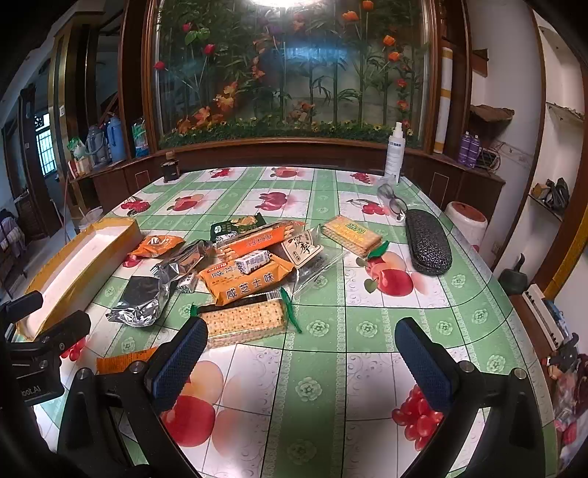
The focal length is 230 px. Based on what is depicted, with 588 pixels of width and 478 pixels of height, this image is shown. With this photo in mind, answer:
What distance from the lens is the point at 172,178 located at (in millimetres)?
609

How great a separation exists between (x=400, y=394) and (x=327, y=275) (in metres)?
0.169

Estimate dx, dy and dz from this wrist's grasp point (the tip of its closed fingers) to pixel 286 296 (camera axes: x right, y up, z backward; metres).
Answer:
(-0.016, -0.010, -0.114)

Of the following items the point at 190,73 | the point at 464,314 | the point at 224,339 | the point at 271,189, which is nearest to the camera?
the point at 224,339

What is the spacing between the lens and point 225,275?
0.238 m

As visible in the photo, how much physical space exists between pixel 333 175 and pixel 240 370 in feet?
1.753

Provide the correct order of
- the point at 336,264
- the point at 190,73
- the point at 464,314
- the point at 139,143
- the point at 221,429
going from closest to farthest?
the point at 221,429 < the point at 464,314 < the point at 336,264 < the point at 190,73 < the point at 139,143

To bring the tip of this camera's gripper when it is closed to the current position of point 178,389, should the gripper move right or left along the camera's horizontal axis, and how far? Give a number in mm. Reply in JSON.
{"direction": "left", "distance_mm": 49}

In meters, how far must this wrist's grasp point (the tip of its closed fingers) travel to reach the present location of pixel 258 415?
0.105

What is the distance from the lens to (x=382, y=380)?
173mm

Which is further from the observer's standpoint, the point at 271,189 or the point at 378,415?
the point at 271,189

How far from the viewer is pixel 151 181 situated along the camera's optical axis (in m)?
1.288

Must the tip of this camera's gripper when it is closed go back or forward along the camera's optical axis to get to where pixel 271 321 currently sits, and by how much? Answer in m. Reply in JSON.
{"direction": "forward", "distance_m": 0.079}

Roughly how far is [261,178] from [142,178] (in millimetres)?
1231

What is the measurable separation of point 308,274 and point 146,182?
157.0 centimetres

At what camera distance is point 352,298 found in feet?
0.831

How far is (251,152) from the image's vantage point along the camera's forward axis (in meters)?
1.211

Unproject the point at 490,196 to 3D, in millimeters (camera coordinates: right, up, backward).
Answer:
(1248, 372, -1058)

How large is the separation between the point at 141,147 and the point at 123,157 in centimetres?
19.8

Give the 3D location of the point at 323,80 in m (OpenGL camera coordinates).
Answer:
(0.137, 0.993, -1.019)

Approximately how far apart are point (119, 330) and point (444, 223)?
516 mm

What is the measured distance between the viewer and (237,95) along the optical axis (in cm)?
105.0

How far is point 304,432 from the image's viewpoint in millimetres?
139

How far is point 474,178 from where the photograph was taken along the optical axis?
1.013 m

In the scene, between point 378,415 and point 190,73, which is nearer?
point 378,415

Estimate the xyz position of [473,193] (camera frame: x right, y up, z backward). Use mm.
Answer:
(1080, 370, -1070)
